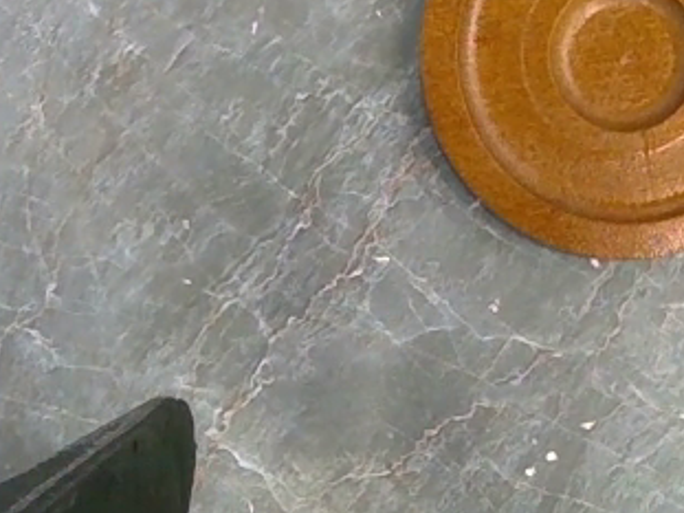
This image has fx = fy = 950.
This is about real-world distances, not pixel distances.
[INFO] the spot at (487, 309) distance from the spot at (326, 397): 5.1 cm
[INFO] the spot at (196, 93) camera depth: 27.2 cm
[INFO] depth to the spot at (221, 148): 27.2 cm
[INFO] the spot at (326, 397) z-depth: 26.8 cm
